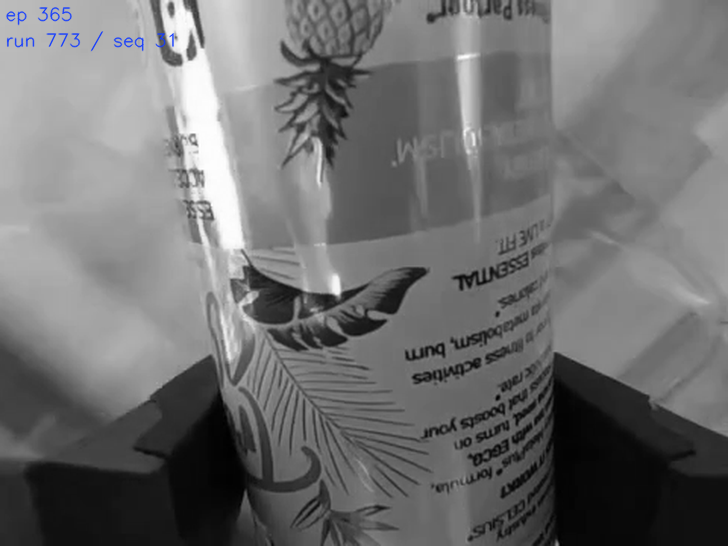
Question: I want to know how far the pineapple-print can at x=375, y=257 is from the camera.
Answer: 6.1 cm.

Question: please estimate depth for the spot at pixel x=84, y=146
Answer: 17.4 cm.

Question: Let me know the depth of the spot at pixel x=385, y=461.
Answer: 6.7 cm.

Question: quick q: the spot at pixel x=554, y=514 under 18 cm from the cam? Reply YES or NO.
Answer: YES.

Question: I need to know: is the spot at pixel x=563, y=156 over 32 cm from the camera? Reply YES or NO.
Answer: NO.

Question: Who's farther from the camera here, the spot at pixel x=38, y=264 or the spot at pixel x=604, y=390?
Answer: The spot at pixel x=38, y=264.

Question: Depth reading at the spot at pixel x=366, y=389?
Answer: 6.5 cm.

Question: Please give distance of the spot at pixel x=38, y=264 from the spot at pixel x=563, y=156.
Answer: 19.7 cm.

